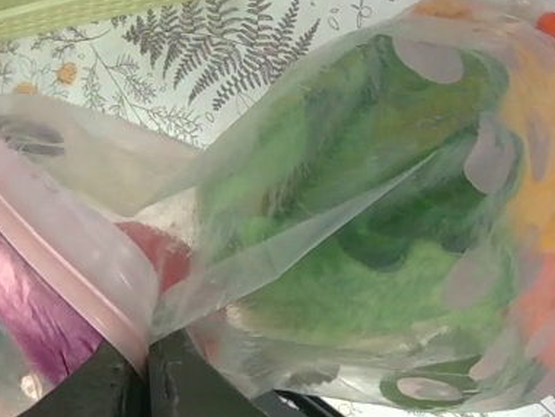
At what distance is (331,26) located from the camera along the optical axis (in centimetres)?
42.4

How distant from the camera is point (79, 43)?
0.506m

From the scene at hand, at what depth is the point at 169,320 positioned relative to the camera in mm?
119

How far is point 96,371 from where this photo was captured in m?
0.093

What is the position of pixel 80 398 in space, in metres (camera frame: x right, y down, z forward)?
(-0.026, 0.026, 0.081)

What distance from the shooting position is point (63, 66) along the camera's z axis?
1.685ft

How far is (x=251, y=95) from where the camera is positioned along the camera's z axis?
448 mm

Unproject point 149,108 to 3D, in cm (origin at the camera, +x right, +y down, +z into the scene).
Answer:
(-10.0, -7.8, 48.3)

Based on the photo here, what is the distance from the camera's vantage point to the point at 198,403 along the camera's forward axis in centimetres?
8.2

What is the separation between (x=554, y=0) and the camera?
37.7 centimetres

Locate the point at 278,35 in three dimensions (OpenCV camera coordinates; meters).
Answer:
(-0.001, -0.117, 0.438)

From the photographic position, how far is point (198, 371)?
0.312 ft
